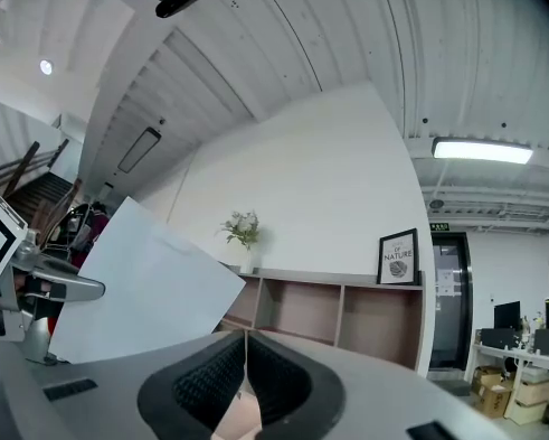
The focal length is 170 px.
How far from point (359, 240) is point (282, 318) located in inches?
18.04

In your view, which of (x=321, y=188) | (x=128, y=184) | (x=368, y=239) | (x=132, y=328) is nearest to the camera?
(x=132, y=328)

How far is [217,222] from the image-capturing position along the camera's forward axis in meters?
1.069

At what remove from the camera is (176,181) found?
5.360ft

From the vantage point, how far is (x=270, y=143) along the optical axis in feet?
3.889

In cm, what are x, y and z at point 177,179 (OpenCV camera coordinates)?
(-103.4, -46.5, 164.6)

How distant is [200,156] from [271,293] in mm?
1539

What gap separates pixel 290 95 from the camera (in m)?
1.290

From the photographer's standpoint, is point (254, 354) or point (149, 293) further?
point (149, 293)

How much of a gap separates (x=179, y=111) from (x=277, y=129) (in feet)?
3.254

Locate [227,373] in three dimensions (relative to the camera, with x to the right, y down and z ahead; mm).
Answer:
(-23, 84, 68)

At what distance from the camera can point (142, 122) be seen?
1.354 m

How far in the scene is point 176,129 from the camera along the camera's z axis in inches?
59.83

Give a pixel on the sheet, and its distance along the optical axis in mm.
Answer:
(136,288), 180 mm

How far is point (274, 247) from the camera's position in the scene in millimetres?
815

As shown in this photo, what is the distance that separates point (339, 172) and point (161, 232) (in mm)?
835

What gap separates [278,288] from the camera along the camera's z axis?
0.718m

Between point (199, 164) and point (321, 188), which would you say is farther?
point (199, 164)
